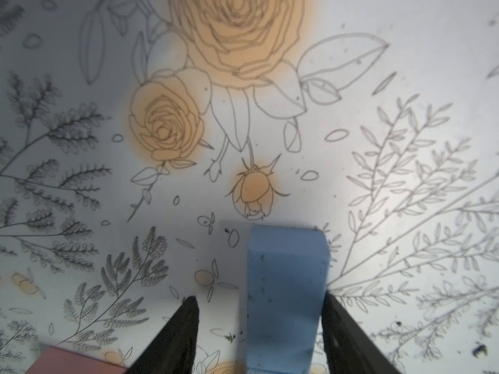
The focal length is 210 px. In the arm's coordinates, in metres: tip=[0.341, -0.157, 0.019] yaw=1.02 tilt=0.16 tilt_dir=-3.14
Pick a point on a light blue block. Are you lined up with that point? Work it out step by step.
Light blue block: pixel (288, 253)
Spot straight below the gripper: (257, 304)
Offset right in the picture ≈ 0.011 m
Offset up in the picture ≈ 0.035 m
Picture right, in the arm's axes = (cos(yaw), sin(yaw)) = (cos(1.02), sin(1.02)) = (0.523, 0.852)
Picture up, in the arm's axes = (-sin(yaw), cos(yaw)) = (-0.852, 0.523)
Move = offset right * picture right + offset up * picture up = 0.011 * (0.523, 0.852) + 0.035 * (-0.852, 0.523) = (-0.024, 0.028) m
Target = tip + move = (0.341, -0.157) + (-0.024, 0.028) = (0.317, -0.129) m
Distance to move = sqrt((-0.024)^2 + 0.028^2) = 0.037 m
Lined up (within 0.02 m)? 0.037 >= 0.02, so no
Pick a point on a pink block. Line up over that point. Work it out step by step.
Pink block: pixel (57, 361)
Spot straight below the gripper: (257, 304)
Offset right in the picture ≈ -0.118 m
Offset up in the picture ≈ -0.052 m
Picture right, in the arm's axes = (cos(yaw), sin(yaw)) = (cos(1.02), sin(1.02)) = (0.523, 0.852)
Picture up, in the arm's axes = (-sin(yaw), cos(yaw)) = (-0.852, 0.523)
Move = offset right * picture right + offset up * picture up = -0.118 * (0.523, 0.852) + (-0.052) * (-0.852, 0.523) = (-0.017, -0.128) m
Target = tip + move = (0.341, -0.157) + (-0.017, -0.128) = (0.324, -0.285) m
Distance to move = sqrt((-0.017)^2 + (-0.128)^2) = 0.129 m
Lined up already (within 0.02 m)? 0.129 >= 0.02, so no
